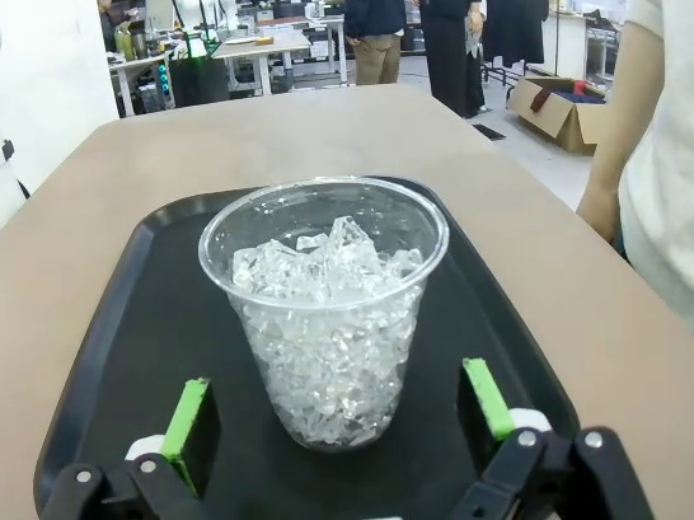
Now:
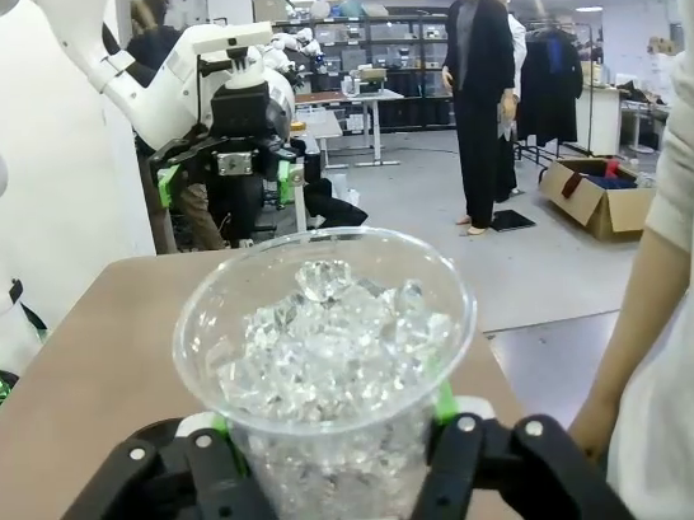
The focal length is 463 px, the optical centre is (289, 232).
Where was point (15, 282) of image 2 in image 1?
[7, 142]
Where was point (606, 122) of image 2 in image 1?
[573, 48]
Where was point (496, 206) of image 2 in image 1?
[465, 121]
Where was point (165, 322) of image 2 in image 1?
[168, 147]
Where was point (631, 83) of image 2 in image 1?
[597, 12]
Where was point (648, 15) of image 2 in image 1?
out of view
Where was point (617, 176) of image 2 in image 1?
[585, 94]
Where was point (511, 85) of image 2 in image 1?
[478, 0]
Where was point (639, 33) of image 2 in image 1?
out of view
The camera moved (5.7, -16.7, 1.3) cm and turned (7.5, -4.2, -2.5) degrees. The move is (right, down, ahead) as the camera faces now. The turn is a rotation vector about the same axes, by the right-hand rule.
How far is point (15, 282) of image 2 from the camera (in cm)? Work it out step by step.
Match in image 1: (7, 142)
Lens distortion: too large to triangulate
Depth ≈ 70.0 cm
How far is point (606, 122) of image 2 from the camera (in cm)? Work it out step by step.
Match in image 1: (573, 48)
Lens distortion: too large to triangulate
Depth ≈ 452.2 cm
